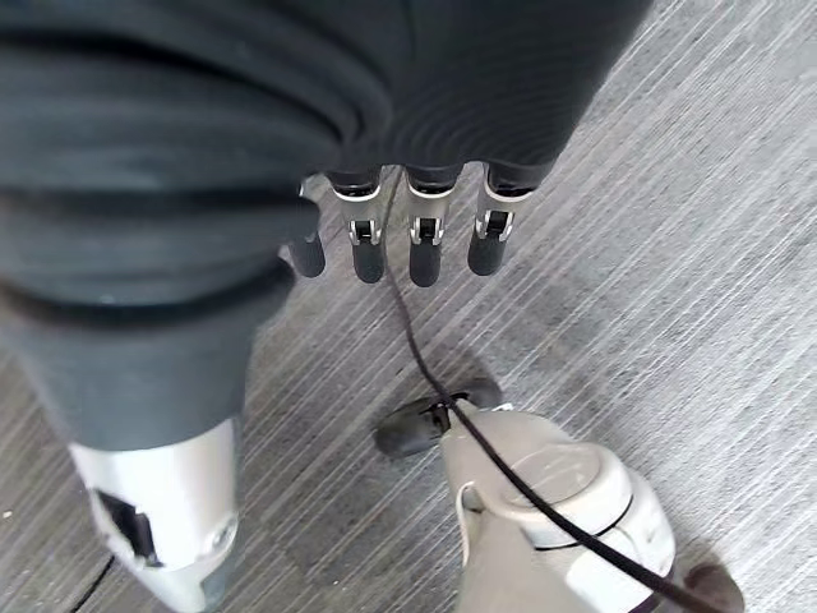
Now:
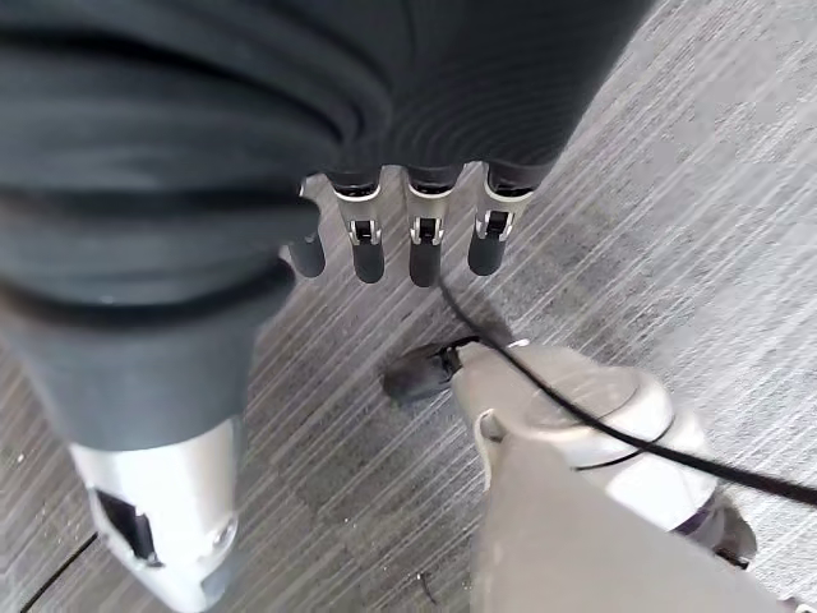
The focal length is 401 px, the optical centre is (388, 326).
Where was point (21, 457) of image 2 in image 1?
[7, 514]
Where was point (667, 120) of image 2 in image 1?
[636, 194]
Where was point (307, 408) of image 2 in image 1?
[298, 463]
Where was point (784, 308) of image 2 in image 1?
[757, 366]
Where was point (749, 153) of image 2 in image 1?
[715, 224]
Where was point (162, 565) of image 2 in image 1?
on the gripper
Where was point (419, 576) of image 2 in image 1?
out of view
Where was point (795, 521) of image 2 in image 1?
[783, 576]
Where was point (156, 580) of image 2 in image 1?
on the gripper
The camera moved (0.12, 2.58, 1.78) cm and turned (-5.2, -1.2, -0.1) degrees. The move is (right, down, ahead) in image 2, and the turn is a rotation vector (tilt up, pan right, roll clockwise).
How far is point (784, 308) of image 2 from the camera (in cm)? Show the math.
Match in image 1: (757, 366)
Lens distortion: small
Corrected for the turn = (757, 366) rotated by (5.2, 1.2, 0.1) degrees = (771, 331)
Disparity in y = 331 - 308 = 23 px
Pixels from centre = 331 - 326 = 5 px
Depth = (focal length × move down - pixels from centre × move ahead) / disparity = (401 × 2.58 - 5 × 1.78) / 23 = (1034.58 - 8.9) / 23 = 1025.68 / 23 = 44.6 cm
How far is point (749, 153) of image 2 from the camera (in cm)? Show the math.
Match in image 1: (715, 224)
Lens distortion: small
Corrected for the turn = (715, 224) rotated by (5.2, 1.2, 0.1) degrees = (739, 183)
Disparity in y = 183 - 153 = 30 px
Pixels from centre = 183 - 326 = -143 px
Depth = (focal length × move down - pixels from centre × move ahead) / disparity = (401 × 2.58 - (-143) × 1.78) / 30 = (1034.58 - (-254.54)) / 30 = 1289.12 / 30 = 43.0 cm
